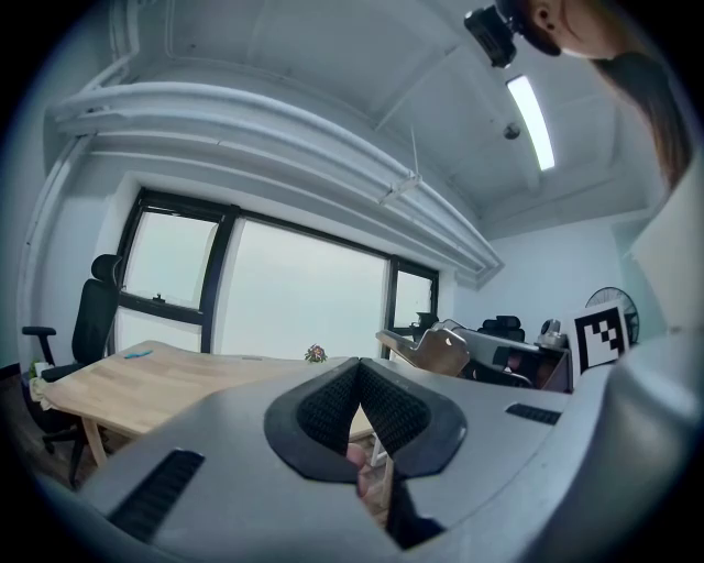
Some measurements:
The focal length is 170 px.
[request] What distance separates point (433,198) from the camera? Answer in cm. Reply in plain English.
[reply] From the viewpoint of this photo, point (433,198) is 111.5 centimetres away.
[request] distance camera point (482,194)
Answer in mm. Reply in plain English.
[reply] Point (482,194) is at a depth of 2342 millimetres.
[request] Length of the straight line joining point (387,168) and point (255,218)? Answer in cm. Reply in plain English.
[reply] Going straight from point (387,168) to point (255,218) covers 107.5 centimetres.
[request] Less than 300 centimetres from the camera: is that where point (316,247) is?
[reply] yes
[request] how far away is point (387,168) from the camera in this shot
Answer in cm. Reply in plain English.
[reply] The camera sees point (387,168) at a depth of 90.0 centimetres.
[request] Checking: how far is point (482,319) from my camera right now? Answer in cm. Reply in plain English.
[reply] In this image, the depth of point (482,319) is roughly 233.7 centimetres.
